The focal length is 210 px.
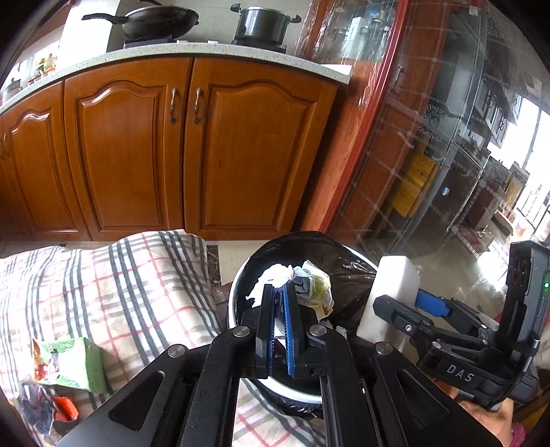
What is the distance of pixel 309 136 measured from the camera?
2.022ft

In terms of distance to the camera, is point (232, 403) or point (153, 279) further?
point (153, 279)

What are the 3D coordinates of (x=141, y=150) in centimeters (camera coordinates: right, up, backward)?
(-40.5, 24.7, -50.4)

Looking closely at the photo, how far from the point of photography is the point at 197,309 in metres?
0.191

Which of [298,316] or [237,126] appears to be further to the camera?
[237,126]

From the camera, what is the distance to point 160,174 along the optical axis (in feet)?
1.889

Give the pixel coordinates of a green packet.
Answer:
(72, 364)

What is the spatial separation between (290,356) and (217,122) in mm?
599

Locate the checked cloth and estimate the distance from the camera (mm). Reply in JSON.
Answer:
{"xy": [113, 285], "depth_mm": 167}

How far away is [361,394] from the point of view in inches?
1.74

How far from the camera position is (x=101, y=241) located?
651 millimetres

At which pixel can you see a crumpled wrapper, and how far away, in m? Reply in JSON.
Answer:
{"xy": [316, 285], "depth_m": 0.145}

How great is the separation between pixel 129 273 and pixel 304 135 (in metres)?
0.599

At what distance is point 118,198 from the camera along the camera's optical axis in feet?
1.874

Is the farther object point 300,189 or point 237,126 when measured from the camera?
point 300,189

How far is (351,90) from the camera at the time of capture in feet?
1.732

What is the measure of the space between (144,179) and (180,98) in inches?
10.99

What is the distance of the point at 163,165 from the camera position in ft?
1.840

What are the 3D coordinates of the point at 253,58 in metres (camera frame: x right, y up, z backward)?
(-0.064, 0.456, -0.416)

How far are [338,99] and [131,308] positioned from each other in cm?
71.4
